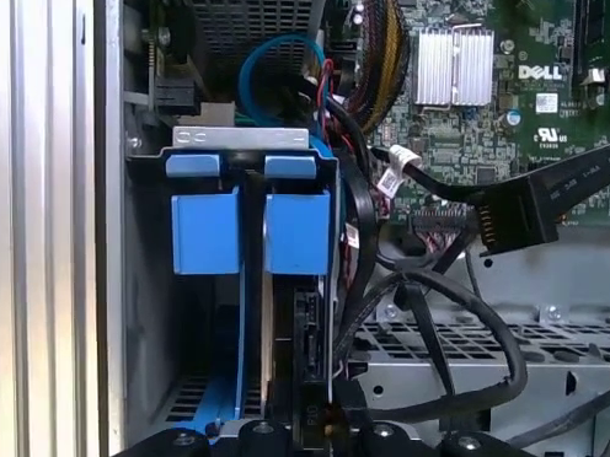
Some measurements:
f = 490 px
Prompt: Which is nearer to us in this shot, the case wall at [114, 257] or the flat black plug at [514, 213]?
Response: the flat black plug

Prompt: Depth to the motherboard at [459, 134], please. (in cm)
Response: roughly 30 cm

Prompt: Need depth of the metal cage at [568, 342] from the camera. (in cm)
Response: roughly 27 cm

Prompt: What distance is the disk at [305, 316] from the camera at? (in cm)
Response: roughly 16 cm

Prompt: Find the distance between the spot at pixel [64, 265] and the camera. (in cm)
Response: roughly 30 cm

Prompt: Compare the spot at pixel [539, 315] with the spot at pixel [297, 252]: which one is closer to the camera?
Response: the spot at pixel [297, 252]

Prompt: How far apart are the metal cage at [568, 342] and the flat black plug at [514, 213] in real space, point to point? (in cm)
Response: roughly 21 cm

